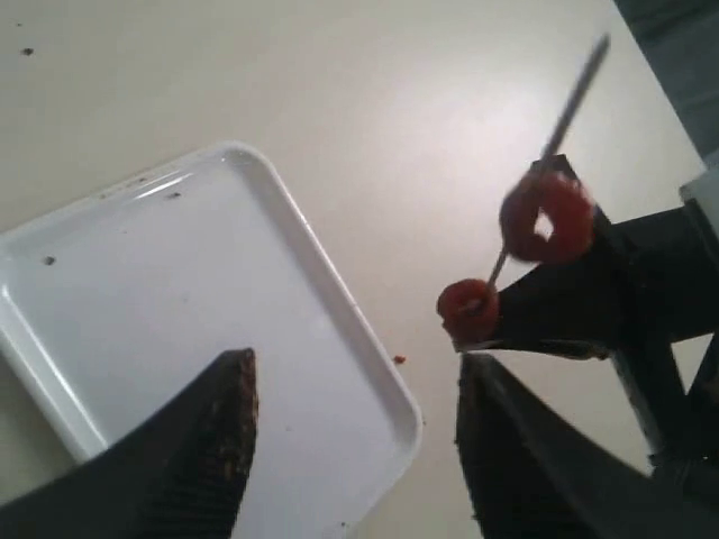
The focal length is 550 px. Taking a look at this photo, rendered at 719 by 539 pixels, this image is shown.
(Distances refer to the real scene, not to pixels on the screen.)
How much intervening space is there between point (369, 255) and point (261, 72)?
16.0 centimetres

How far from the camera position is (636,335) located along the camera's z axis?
0.20 metres

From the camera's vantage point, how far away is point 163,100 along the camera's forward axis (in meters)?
0.37

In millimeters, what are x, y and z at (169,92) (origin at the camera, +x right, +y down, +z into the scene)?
(-125, -101, 369)

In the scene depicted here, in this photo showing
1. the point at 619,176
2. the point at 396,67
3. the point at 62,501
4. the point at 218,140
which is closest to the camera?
the point at 62,501

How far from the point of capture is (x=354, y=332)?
0.40m

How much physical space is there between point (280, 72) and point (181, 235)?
0.15 meters

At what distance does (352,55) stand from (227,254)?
213 mm

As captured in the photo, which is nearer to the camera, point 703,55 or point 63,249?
point 63,249

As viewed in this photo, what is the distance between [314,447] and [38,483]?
6.19 inches

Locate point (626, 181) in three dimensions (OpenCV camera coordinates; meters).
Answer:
(0.319, -0.075, 0.663)

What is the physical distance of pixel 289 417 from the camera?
1.185 feet

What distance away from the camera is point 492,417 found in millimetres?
96

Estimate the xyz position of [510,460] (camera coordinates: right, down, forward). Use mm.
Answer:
(24, 34, 88)

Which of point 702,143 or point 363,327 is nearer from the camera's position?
point 363,327

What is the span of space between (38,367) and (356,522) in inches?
8.54

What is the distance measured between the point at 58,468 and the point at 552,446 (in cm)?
28.9

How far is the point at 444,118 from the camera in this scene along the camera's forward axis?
514 millimetres

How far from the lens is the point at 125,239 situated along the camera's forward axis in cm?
33.0

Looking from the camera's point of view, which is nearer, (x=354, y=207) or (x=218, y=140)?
(x=218, y=140)

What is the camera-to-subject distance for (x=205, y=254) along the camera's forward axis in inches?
13.99

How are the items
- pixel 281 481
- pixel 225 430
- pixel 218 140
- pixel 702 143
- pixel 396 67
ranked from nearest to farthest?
pixel 225 430
pixel 281 481
pixel 218 140
pixel 396 67
pixel 702 143

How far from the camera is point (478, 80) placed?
55.5cm
